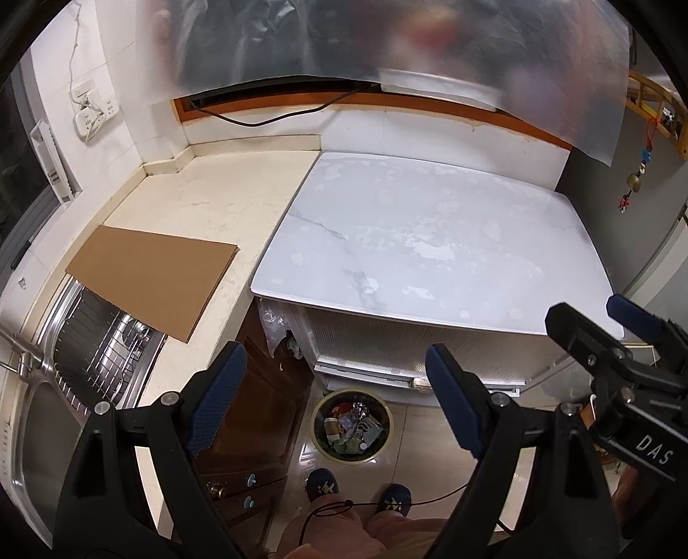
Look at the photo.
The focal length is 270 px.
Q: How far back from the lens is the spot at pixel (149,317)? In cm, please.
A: 32.4 centimeters.
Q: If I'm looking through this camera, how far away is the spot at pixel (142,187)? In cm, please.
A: 61.3 centimeters.
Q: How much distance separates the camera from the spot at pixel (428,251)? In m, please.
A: 0.375 meters.
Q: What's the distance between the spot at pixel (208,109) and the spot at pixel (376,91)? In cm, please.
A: 42.8 centimeters.
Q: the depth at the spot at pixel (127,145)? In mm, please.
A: 558 millimeters.
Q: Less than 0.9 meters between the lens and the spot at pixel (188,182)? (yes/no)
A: Yes.
